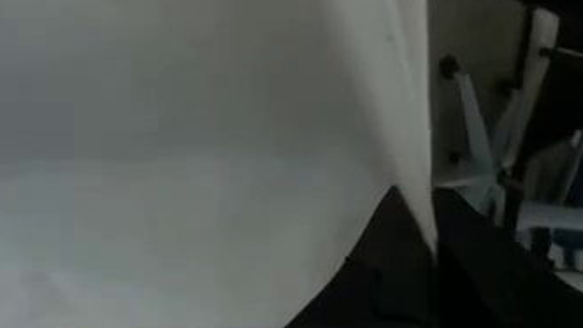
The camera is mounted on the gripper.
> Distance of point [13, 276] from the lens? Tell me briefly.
Depth: 18.8 centimeters.
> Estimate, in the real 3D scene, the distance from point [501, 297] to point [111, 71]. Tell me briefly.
The distance is about 14.7 centimeters.
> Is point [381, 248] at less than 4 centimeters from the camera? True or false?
False
